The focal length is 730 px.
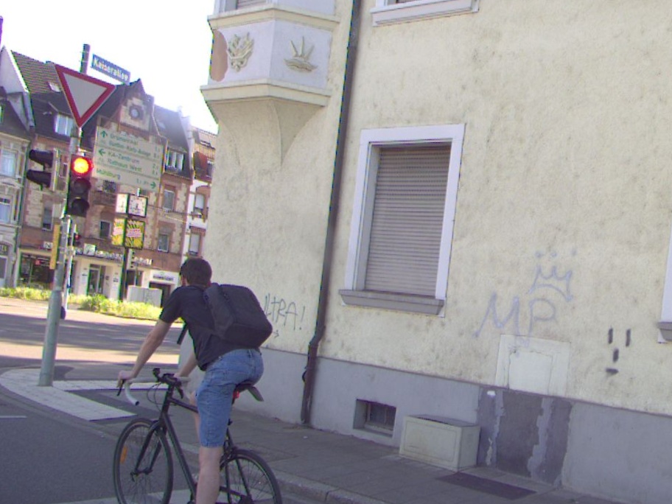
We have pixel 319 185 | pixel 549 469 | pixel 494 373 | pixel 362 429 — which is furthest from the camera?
pixel 319 185

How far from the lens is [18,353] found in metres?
15.6

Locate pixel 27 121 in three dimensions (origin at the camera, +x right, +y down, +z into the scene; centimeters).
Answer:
(-2239, -904, 6183)

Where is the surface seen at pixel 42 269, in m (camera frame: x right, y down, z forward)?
(-25.95, 1.83, 73.21)

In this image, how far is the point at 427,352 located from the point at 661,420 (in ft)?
9.13

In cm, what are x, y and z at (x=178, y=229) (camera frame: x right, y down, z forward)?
(-1370, -175, 7073)

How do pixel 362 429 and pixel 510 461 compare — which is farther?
pixel 362 429

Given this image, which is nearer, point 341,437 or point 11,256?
point 341,437

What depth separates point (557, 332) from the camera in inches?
279

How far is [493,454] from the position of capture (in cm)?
728

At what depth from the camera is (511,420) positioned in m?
7.21

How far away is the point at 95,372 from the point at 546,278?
28.3ft

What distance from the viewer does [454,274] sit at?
8.03m

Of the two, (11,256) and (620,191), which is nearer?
(620,191)

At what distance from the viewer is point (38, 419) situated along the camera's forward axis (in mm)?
8737

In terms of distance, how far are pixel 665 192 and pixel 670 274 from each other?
2.49 feet

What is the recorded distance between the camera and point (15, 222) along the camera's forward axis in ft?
200

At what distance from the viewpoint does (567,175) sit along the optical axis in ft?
23.7

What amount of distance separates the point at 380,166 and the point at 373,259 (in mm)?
1094

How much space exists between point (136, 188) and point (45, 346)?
7.29m

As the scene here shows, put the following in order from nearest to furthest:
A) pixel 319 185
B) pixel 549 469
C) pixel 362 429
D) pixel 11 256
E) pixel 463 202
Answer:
pixel 549 469 → pixel 463 202 → pixel 362 429 → pixel 319 185 → pixel 11 256

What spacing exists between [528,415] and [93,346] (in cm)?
1428

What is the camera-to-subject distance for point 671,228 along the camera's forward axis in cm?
641
